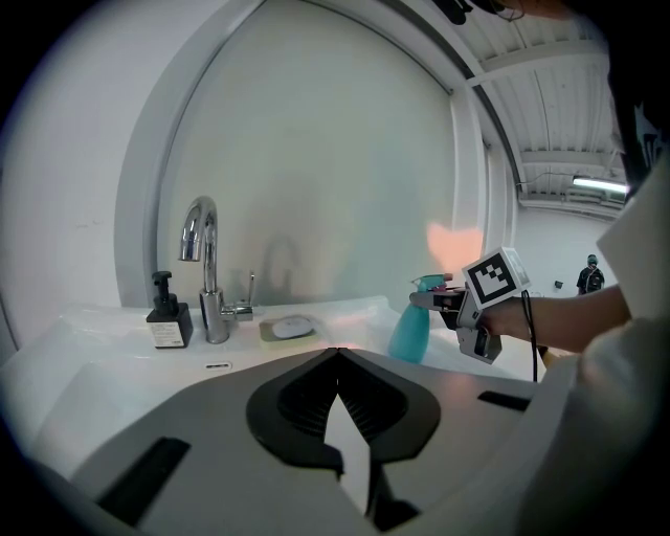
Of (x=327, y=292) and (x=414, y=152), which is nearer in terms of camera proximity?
(x=327, y=292)

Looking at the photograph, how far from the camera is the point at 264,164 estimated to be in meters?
0.412

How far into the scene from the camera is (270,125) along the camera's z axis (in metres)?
0.388

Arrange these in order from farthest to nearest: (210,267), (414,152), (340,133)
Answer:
(414,152)
(340,133)
(210,267)

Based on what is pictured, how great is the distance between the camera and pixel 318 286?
569mm

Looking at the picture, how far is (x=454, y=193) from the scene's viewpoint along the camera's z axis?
953mm

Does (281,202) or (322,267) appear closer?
(281,202)

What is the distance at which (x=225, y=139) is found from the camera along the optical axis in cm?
34.0

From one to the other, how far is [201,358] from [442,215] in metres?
1.265

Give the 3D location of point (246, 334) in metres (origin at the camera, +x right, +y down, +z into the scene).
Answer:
(-0.190, 0.144, 0.296)

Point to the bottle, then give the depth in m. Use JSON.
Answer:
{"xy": [409, 333], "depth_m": 0.293}

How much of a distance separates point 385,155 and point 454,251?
2.769ft

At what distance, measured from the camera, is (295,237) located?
501mm

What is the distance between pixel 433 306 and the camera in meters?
0.245

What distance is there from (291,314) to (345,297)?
294 millimetres

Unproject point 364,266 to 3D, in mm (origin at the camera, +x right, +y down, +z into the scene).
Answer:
(122, -3, 652)

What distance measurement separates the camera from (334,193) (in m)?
0.534

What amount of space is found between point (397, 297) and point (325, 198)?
1.977 feet
